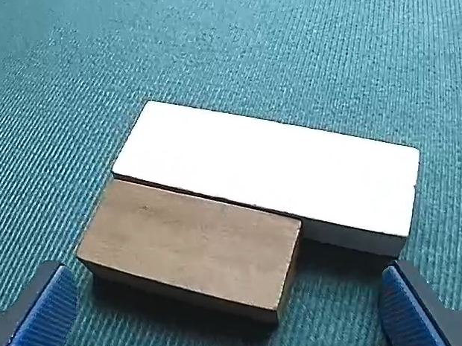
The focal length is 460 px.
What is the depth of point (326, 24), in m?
0.192
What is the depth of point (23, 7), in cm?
24.4
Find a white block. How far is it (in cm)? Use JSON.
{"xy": [349, 187], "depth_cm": 12.4}
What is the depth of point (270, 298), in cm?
11.1
